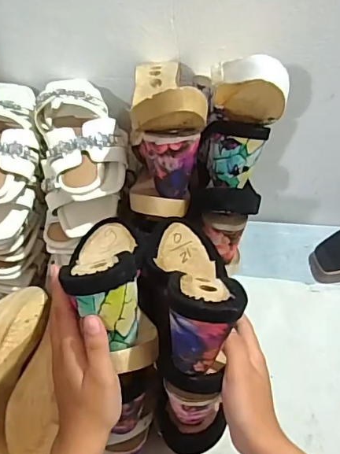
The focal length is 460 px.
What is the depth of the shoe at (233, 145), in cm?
54.3
